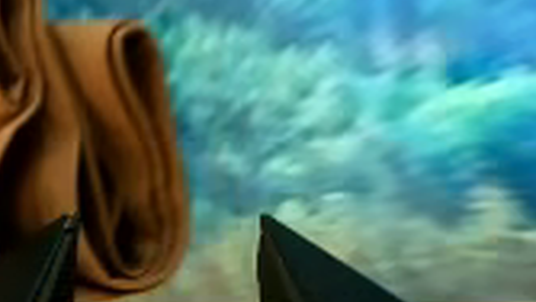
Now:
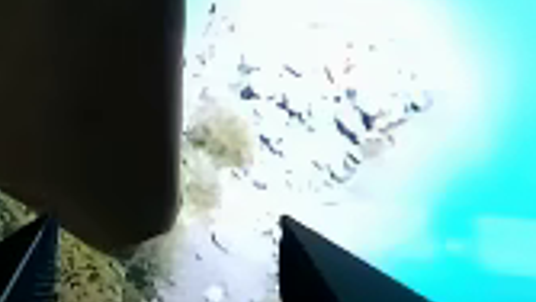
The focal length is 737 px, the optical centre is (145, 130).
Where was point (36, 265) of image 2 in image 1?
on the gripper
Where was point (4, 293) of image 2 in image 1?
on the gripper
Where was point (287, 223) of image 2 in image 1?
on the gripper
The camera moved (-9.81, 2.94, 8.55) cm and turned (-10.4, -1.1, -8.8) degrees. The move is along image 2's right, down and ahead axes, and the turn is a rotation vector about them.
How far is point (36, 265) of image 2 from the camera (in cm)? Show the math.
Same point in image 1: it moves with the camera, so can't triangulate
Estimated depth ≈ 14.6 cm
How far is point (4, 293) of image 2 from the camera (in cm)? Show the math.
Same point in image 1: it moves with the camera, so can't triangulate
Estimated depth ≈ 12.5 cm
